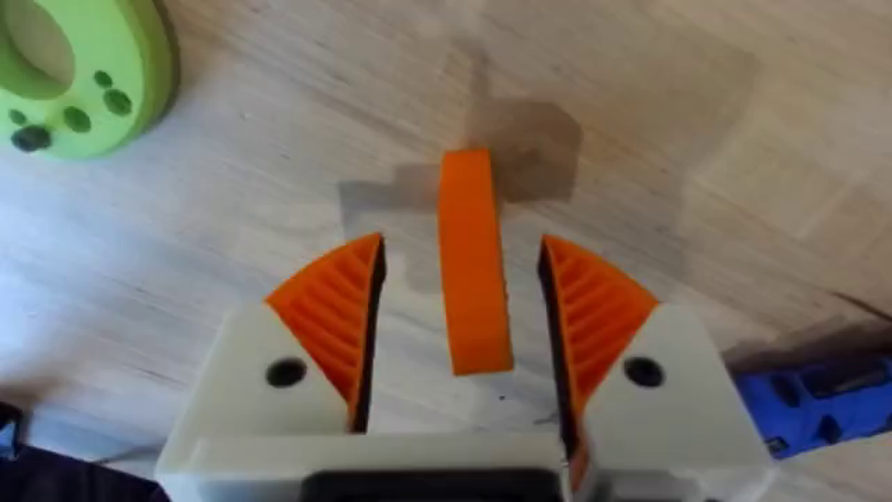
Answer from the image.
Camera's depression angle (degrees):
56 deg
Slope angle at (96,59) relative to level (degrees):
1 deg
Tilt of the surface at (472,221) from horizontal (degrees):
66 deg
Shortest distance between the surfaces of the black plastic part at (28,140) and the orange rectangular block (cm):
14.6 cm
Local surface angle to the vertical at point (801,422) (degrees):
65 deg
